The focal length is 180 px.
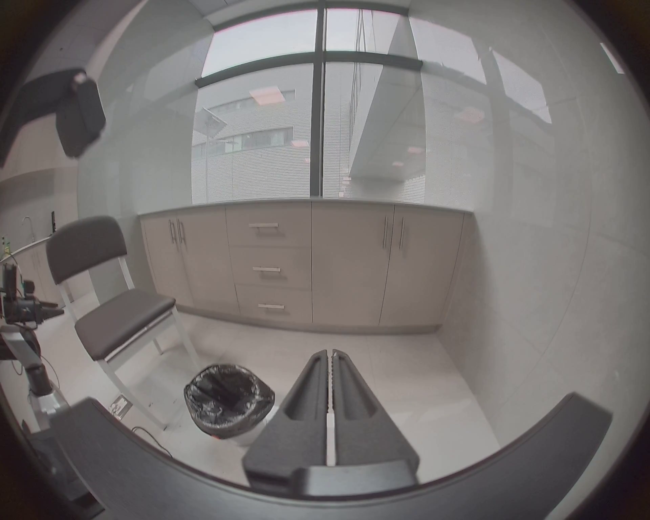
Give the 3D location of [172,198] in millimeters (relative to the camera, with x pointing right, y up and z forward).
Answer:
(-1274, 516, 1121)

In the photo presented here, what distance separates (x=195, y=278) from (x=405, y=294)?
4.061ft

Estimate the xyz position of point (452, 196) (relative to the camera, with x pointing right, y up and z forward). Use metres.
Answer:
(0.741, 0.371, 0.858)

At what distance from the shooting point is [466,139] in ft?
2.147

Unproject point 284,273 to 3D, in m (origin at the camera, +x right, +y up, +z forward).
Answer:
(-0.211, -0.065, 0.880)

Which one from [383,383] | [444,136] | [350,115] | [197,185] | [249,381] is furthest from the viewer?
[197,185]

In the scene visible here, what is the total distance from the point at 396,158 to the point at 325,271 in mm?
977

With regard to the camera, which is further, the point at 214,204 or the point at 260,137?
the point at 260,137

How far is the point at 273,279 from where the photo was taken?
89.5 cm

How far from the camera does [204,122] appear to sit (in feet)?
3.683

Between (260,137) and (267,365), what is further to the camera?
(260,137)

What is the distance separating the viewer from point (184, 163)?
1158 millimetres

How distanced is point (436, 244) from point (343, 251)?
0.464 m

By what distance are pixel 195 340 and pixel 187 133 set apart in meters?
1.708

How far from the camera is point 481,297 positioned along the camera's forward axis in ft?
2.054

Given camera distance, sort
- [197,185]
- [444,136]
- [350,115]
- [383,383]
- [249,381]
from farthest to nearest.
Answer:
1. [197,185]
2. [350,115]
3. [444,136]
4. [383,383]
5. [249,381]

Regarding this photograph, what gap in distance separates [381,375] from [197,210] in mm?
1287

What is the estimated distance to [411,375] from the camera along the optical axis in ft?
2.383

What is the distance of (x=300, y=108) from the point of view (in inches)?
42.41

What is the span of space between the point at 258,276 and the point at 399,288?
74.6 cm

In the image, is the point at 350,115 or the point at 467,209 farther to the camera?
the point at 350,115

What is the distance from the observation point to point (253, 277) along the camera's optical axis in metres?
0.904

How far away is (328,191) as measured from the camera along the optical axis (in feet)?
3.970
